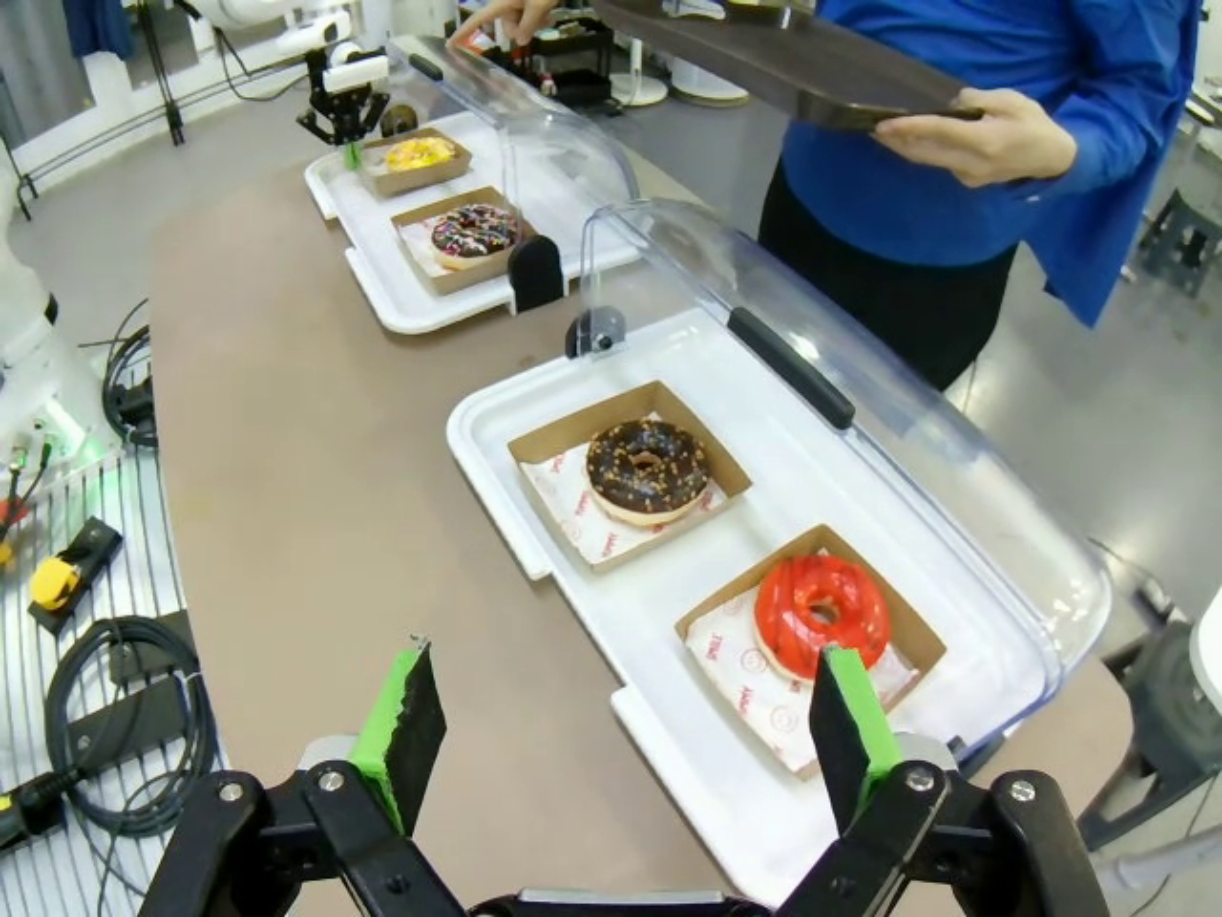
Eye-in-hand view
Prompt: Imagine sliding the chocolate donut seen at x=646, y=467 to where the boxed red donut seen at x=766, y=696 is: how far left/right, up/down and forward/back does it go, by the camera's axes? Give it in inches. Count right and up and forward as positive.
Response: 3.0, -6.0, -3.1

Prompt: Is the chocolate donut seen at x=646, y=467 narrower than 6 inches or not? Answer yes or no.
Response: yes

